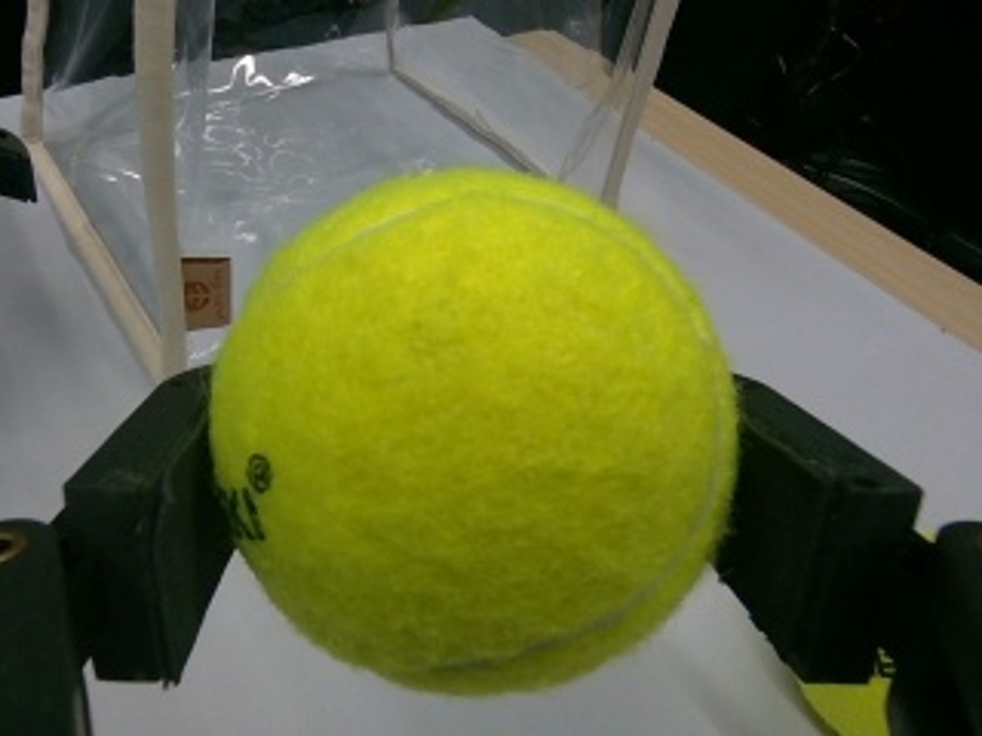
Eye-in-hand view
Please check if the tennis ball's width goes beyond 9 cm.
no
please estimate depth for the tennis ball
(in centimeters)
6.3 cm
